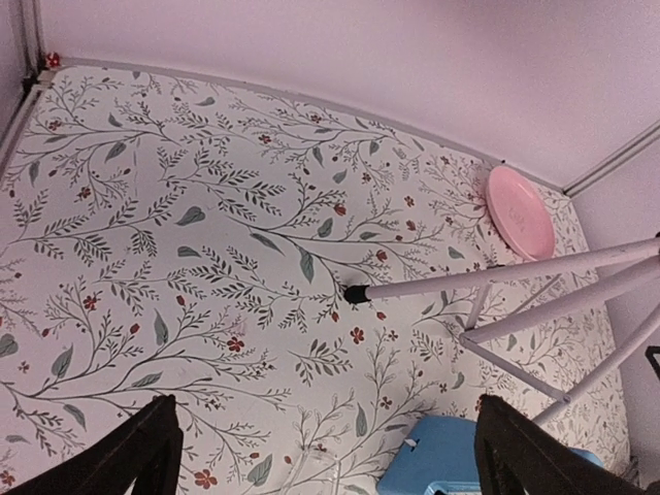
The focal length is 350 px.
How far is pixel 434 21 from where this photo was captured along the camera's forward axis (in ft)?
1.284

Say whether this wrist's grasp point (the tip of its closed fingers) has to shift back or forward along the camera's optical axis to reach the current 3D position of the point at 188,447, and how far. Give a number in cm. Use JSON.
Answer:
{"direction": "forward", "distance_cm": 15.3}

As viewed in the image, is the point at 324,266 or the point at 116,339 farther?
the point at 324,266

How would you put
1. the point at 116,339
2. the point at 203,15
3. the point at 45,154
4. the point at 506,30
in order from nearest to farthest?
the point at 116,339 → the point at 45,154 → the point at 203,15 → the point at 506,30

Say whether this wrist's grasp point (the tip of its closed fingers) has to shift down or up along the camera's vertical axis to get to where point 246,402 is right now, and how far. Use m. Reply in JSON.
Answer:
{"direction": "down", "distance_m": 0.090}

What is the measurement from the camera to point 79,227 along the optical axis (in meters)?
0.280

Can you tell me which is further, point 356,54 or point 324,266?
point 356,54

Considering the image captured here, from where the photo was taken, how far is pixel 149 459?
0.075 meters

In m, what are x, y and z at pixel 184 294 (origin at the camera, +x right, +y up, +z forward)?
(-0.131, -0.047, 0.303)

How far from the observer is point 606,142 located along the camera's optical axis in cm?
63.4

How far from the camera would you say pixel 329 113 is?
0.489 m

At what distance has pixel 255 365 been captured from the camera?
0.303 metres

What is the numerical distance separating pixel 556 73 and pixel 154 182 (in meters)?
0.629

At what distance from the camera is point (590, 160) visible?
700 millimetres

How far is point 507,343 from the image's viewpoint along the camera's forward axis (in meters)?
0.452

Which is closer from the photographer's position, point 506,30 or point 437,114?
point 506,30

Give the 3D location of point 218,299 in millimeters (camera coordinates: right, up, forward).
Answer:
(-101, -53, 315)

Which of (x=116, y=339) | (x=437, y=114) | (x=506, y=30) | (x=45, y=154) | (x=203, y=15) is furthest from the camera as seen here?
(x=437, y=114)

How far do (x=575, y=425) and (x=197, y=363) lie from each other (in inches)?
24.20

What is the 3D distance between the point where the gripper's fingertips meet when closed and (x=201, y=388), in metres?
0.223

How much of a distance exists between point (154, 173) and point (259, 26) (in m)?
0.229

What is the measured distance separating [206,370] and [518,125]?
25.90 inches

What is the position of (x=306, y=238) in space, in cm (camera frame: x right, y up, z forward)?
(-2.2, 0.4, 38.4)

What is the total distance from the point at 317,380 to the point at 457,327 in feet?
0.674

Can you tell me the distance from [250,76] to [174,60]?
0.112 m

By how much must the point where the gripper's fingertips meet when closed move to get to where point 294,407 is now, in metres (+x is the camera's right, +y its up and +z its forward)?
(-0.030, -0.101, 0.207)

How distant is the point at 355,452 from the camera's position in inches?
11.92
